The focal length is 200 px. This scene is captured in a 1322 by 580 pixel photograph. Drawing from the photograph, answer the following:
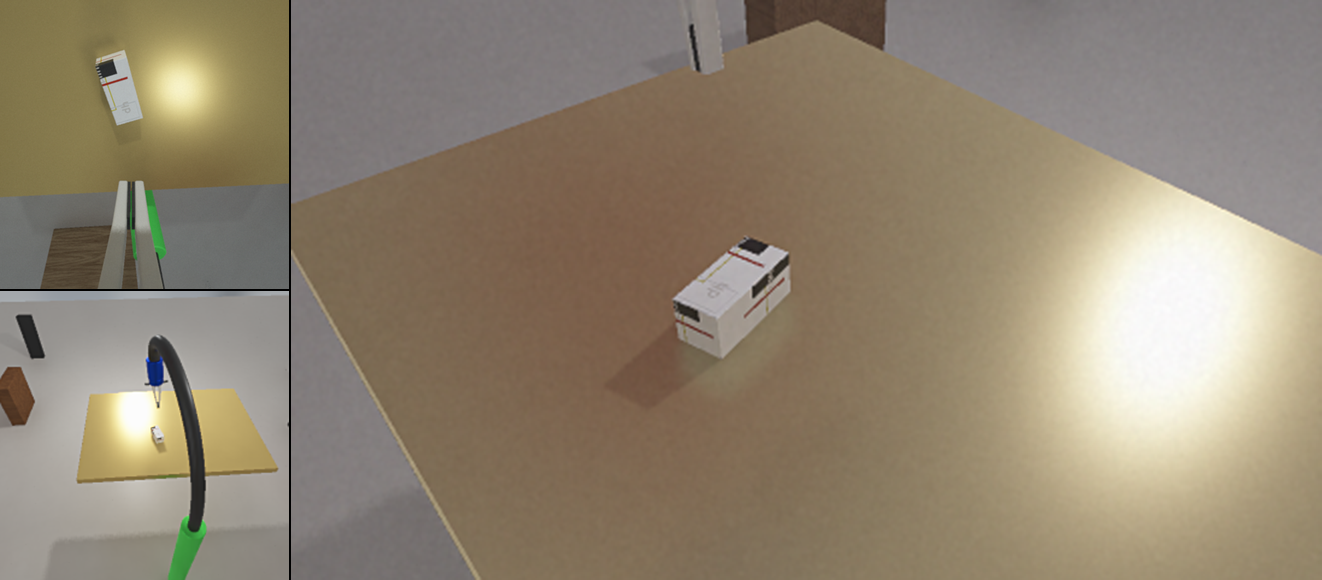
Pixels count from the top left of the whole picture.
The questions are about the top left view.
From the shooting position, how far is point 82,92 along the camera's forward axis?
27.8 cm

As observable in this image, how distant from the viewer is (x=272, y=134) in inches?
14.89

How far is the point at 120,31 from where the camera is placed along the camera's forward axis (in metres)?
0.243

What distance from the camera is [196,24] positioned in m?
0.253

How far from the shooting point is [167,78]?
0.942 feet

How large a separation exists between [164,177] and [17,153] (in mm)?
269

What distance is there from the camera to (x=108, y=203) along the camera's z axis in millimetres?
1483

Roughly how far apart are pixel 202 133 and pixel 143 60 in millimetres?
161

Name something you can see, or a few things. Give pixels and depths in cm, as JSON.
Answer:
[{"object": "box", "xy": [118, 87], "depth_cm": 24.4}]

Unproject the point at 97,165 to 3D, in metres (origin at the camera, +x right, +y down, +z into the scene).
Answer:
(-0.087, 0.038, 0.361)

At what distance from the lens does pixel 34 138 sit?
30.9cm

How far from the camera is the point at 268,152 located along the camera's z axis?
1.330ft

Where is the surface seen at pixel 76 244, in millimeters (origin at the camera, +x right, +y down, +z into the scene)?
(-521, 752, 1492)

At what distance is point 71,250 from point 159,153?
1.443 meters
